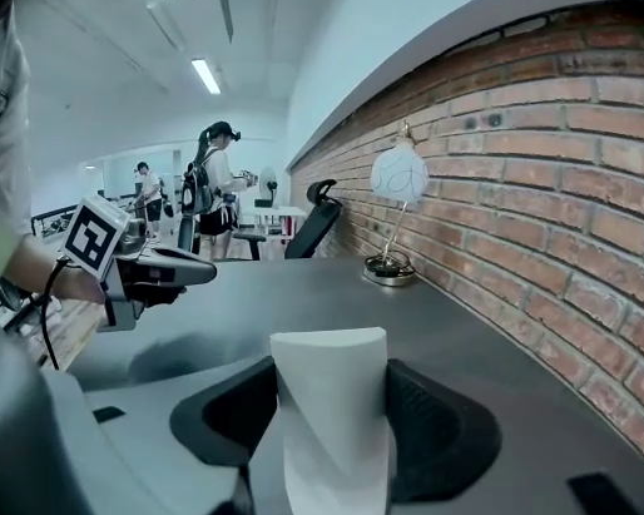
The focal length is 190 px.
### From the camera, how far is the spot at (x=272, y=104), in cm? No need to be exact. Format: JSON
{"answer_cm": 374}

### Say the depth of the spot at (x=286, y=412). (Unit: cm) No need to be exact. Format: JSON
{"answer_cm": 8}

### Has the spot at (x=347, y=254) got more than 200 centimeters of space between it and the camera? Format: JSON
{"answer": false}

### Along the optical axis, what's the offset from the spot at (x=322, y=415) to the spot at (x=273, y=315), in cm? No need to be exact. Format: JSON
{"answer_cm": 27}

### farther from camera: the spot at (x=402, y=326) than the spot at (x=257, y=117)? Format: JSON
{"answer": false}

